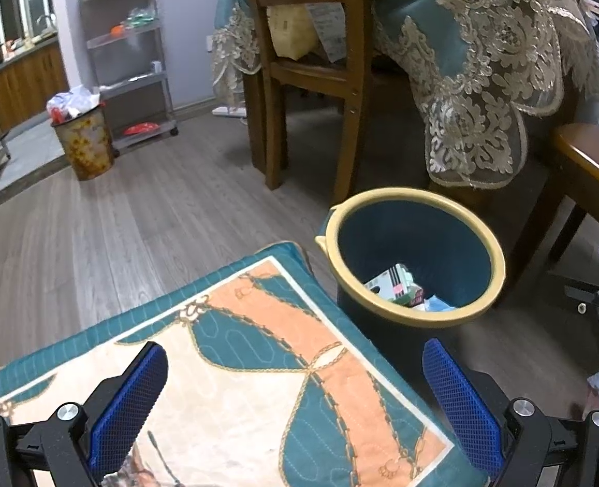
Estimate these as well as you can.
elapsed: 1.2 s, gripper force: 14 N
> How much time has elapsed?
1.2 s
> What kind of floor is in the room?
The floor is greyish and looks like wood planks.
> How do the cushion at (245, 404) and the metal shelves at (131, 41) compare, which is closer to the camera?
cushion
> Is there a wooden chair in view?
Yes, there is a wooden chair by the table.
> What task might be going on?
Possibly tidying up or throwing away trash
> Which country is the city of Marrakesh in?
Morocco
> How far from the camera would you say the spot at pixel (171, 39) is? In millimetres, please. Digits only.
1255
